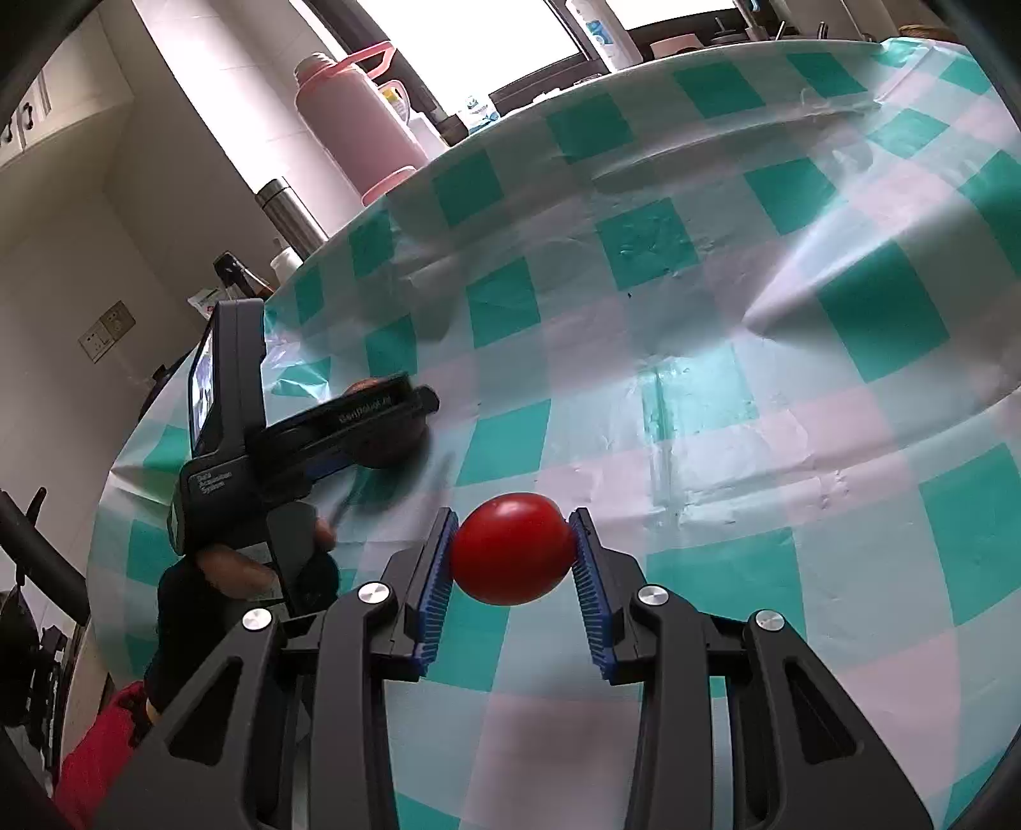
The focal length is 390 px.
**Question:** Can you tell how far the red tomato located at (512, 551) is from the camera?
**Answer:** 3.9 in.

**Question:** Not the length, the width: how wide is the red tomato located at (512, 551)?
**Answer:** 1.4 in.

